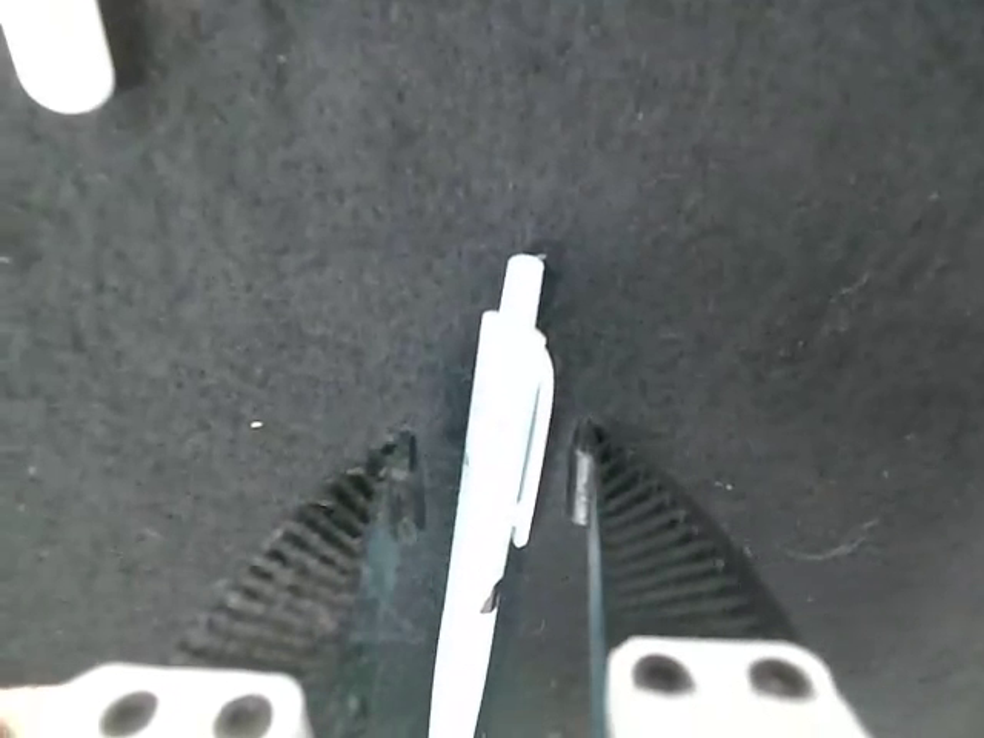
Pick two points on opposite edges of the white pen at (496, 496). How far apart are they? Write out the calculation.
Physical span ≈ 1.5 cm
Edges: (459, 492), (534, 502)
Apparent span = sqrt((534 - 459)^2 + (502 - 492)^2) = 76 px
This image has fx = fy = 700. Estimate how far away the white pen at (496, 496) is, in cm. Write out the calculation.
Distance from the camera = focal length * physical span / apparent span = 700 * 1.5 / 76 = 13.8 cm
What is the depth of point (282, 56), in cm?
10.2
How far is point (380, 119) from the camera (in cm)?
10.6
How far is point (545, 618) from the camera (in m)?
0.156
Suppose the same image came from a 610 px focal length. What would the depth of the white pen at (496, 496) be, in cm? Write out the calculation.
Distance from the camera = focal length * physical span / apparent span = 610 * 1.5 / 76 = 12.0 cm
